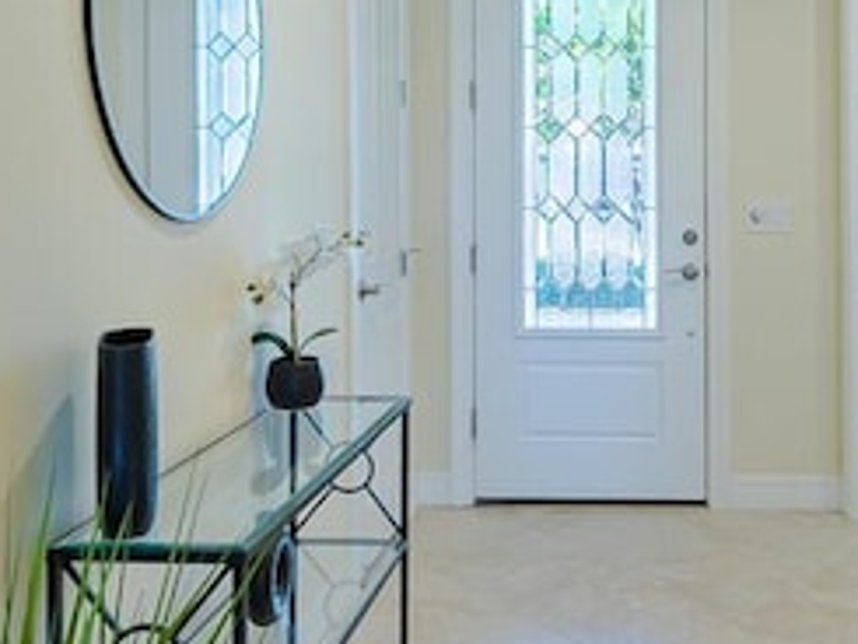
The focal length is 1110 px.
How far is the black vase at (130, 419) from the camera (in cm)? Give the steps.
Edges: (128, 326), (128, 538)
Real size: about 30.1 cm
Size in the image = 538 - 326 = 212 px
Distance from the camera = focal length * real size / size in the image = 1110 * 30.1 / 212 = 157.6 cm
